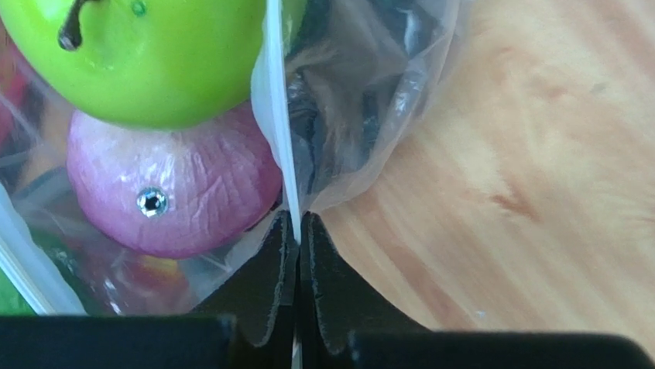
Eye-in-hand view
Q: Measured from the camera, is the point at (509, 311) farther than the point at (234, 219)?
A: yes
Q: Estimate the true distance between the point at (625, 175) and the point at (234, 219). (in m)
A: 0.164 m
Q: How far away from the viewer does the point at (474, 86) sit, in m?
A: 0.232 m
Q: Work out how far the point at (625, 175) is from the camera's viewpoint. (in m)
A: 0.216 m
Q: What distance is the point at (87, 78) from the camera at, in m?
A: 0.127 m
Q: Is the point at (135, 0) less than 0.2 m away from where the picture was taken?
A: yes
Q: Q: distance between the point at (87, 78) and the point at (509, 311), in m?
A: 0.217 m
